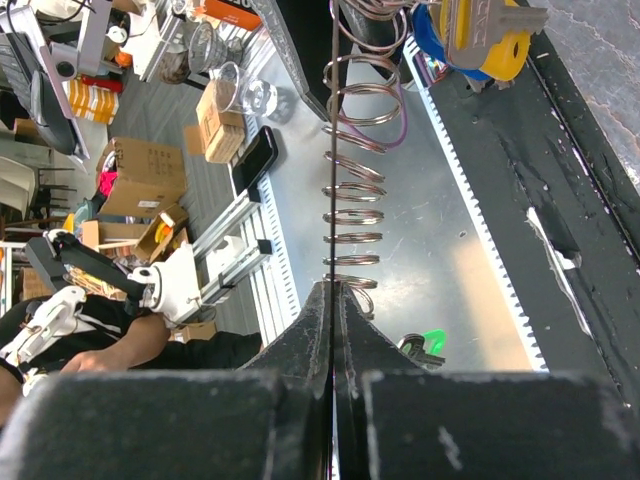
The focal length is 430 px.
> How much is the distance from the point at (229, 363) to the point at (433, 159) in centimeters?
71.8
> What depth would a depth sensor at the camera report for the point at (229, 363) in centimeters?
102.2
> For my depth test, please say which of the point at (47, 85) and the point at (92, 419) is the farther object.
point at (47, 85)
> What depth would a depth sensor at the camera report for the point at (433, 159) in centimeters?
53.6
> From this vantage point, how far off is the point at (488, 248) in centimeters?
47.3
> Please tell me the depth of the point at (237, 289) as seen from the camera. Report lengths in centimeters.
88.6
